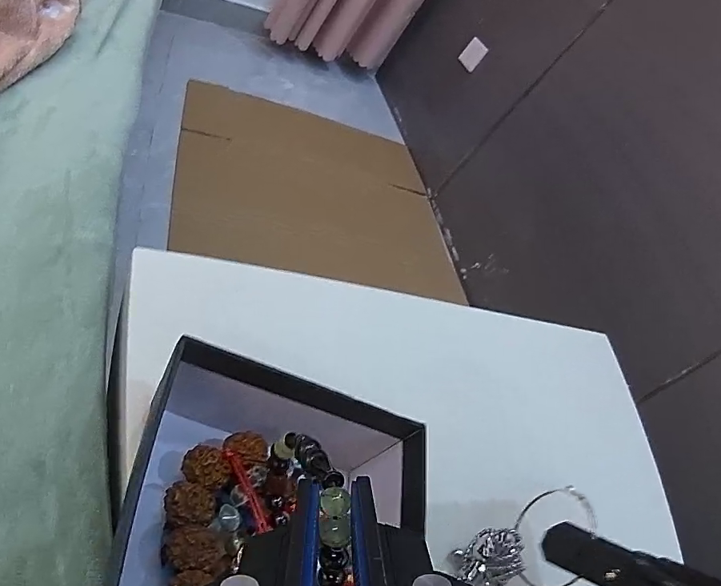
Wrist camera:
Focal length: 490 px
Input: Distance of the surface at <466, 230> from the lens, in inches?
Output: 48.1 inches
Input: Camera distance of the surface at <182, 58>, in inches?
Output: 48.3 inches
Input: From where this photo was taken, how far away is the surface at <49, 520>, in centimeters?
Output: 15.1 centimeters
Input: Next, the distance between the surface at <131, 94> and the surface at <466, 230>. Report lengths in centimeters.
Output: 97.8 centimeters
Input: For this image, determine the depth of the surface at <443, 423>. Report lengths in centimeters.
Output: 28.7 centimeters
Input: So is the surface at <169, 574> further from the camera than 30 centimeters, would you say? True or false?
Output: false
